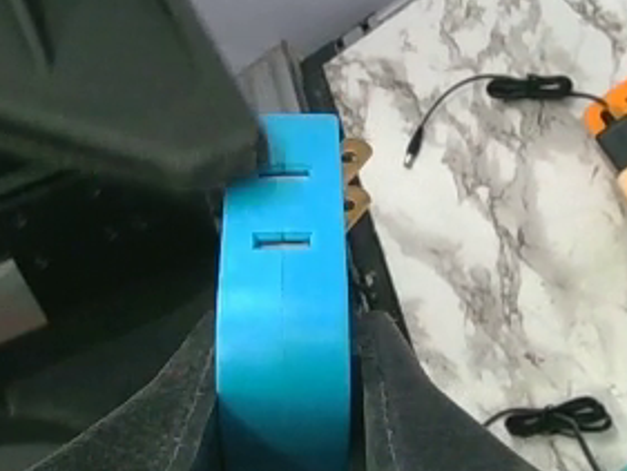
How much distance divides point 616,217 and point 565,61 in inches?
5.66

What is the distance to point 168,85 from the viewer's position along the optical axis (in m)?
0.12

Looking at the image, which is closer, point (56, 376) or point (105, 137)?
point (105, 137)

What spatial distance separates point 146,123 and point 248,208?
1.8 cm

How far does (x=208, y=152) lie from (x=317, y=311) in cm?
2.6

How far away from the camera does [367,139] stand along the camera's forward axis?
0.74m

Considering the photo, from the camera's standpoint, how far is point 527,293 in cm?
58.0

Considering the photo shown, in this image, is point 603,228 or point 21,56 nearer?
point 21,56

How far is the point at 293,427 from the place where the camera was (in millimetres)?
105

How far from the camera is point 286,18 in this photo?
33.15 inches

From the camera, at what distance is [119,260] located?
225 mm

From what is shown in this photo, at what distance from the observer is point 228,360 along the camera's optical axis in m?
0.10

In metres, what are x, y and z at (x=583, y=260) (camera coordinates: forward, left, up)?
(0.566, -0.176, -0.016)

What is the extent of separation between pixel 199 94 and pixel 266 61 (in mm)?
764

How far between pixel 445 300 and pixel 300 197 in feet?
1.69

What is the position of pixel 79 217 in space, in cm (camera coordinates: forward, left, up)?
(21.3, 5.6, 0.4)

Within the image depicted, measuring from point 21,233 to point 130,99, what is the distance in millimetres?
101

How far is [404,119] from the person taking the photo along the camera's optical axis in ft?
2.36

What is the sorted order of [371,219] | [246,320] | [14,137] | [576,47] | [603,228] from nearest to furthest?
1. [246,320]
2. [14,137]
3. [603,228]
4. [576,47]
5. [371,219]

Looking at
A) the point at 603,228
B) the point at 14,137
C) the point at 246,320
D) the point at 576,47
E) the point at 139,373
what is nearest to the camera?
the point at 246,320

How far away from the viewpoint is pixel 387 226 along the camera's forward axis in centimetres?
68.0

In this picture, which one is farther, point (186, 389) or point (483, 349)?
point (483, 349)

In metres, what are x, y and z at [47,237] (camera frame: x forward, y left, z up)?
(0.213, 0.064, 0.000)
